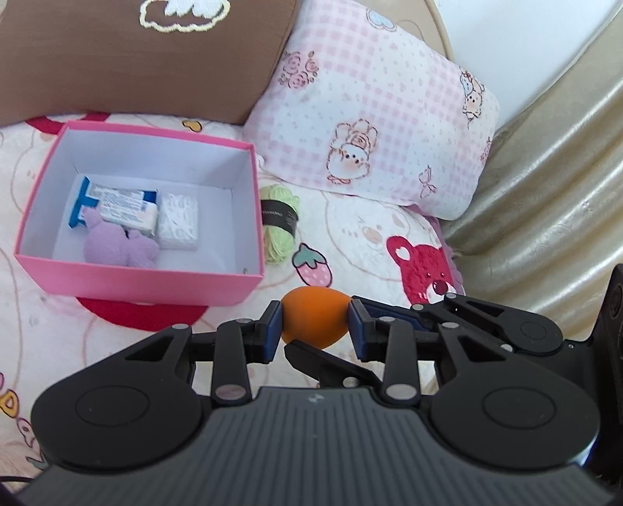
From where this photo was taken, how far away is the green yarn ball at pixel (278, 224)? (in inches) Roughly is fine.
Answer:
16 in.
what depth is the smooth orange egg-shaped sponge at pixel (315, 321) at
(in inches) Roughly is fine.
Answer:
5 in.
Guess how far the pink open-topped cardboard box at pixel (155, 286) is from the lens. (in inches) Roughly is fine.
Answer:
11 in.
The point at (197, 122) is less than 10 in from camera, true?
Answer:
No.
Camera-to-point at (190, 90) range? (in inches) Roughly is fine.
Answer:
17 in.
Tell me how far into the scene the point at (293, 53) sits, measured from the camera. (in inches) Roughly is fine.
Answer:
17 in.
